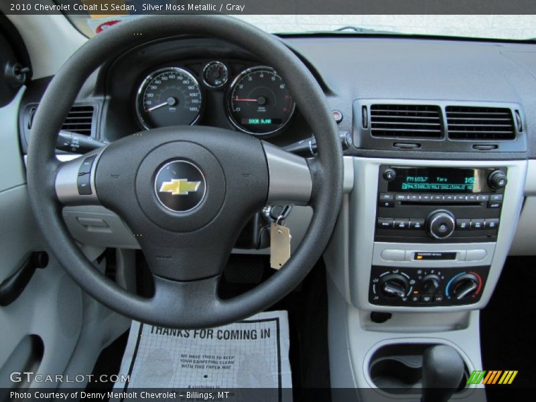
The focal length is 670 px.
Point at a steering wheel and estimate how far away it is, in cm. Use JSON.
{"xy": [185, 184], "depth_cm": 87.4}
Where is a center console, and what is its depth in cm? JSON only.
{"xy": [434, 234], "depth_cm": 103.8}
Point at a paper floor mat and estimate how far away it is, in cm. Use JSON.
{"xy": [209, 356], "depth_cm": 132.0}
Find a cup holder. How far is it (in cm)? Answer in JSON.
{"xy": [401, 368], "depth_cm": 119.3}
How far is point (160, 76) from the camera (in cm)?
110.6
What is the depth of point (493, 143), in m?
1.04
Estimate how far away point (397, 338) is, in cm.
118.4
